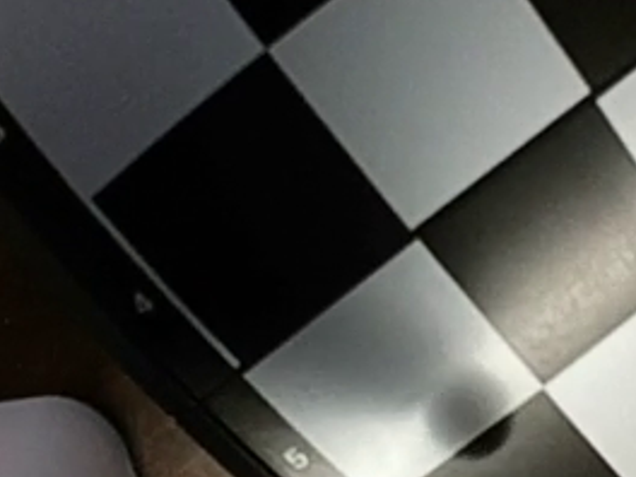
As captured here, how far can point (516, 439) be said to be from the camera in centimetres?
12.2

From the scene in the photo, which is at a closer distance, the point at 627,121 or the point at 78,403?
the point at 627,121

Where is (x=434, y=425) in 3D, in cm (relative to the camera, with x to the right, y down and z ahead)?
(1.7, 2.8, 12.0)

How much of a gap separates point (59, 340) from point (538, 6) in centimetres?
9.3

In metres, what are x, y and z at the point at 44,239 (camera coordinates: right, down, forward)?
(-0.039, 0.001, 0.111)

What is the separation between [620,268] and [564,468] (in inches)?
1.38

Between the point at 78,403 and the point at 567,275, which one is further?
the point at 78,403

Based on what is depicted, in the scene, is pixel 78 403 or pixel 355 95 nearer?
pixel 355 95

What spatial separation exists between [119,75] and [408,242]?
45 mm

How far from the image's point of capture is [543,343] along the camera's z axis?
117 millimetres

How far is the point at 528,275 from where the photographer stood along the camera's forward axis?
114 millimetres

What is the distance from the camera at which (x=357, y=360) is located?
0.117m

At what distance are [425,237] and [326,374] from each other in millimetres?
25

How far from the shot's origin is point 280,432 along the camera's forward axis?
0.395 feet

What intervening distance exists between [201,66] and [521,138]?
0.044 meters

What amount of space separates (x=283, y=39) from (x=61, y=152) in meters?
0.034

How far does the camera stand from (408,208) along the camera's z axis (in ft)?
0.361

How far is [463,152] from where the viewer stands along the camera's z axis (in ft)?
0.354

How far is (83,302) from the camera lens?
0.114 metres

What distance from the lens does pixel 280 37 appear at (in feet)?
0.338

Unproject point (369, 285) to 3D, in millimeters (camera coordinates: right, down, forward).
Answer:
(7, 7, 113)
